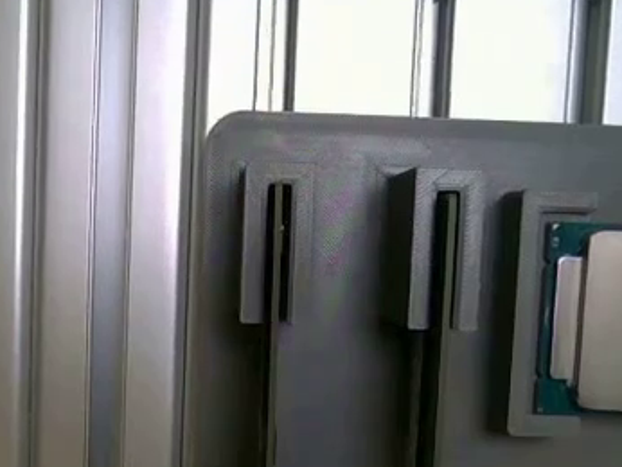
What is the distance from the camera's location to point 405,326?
6.13 inches

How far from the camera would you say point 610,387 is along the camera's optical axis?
0.559 feet

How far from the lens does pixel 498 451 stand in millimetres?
180

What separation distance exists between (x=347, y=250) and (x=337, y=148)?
2.5 centimetres

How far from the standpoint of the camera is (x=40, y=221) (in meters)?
0.175

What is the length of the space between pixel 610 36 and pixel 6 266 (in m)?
0.165

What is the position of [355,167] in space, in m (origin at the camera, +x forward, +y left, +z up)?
(0.177, -0.010, 0.016)

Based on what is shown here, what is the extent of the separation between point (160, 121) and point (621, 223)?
11.6 centimetres

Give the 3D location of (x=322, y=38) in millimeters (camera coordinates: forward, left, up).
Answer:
(186, -2, 49)

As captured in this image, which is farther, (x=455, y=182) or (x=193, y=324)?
(x=193, y=324)

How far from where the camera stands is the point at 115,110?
0.592ft

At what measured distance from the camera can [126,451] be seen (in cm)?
17.4

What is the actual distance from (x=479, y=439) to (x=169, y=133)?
0.109 meters

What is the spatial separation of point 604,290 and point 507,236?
0.024 metres

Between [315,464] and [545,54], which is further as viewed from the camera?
[545,54]

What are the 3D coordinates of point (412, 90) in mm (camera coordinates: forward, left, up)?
(189, -25, 36)

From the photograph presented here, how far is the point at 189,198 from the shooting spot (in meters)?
0.180

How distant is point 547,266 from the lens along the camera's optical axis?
6.76 inches

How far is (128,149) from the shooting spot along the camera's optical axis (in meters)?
0.180
